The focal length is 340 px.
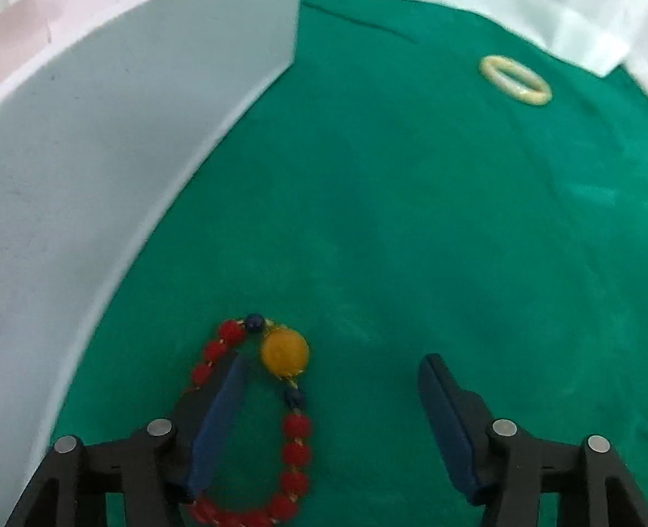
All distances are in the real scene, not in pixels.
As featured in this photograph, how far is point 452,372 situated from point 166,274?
0.457ft

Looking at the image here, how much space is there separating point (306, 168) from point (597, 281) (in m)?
0.202

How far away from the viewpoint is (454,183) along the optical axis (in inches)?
7.63

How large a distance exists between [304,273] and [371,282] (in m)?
0.032

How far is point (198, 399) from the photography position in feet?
0.274

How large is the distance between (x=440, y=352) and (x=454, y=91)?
22.3 centimetres

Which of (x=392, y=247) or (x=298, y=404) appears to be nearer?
(x=298, y=404)

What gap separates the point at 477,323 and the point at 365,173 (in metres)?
0.102

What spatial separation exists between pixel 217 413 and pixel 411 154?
0.594ft

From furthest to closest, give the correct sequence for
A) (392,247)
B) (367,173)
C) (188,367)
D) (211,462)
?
(367,173), (392,247), (188,367), (211,462)

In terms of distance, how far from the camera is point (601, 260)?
0.592ft

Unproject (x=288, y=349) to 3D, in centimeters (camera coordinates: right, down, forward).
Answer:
(-1.3, 3.1, 11.9)

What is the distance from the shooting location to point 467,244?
0.173 metres

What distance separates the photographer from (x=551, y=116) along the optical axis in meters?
0.259

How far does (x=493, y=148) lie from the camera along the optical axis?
21.7 cm

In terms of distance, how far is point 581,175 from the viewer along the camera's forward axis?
22.1 centimetres

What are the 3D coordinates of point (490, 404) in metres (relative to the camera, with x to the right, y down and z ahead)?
(0.076, 0.064, 0.133)

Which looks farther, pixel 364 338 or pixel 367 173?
pixel 367 173

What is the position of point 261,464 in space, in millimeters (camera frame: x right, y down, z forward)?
(-24, 76, 112)

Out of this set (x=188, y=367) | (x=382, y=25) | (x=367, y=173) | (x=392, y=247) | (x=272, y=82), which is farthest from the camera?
(x=382, y=25)

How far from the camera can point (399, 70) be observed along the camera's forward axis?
0.255 m

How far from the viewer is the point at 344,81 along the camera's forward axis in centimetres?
23.7

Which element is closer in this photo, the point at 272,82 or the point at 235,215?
the point at 235,215
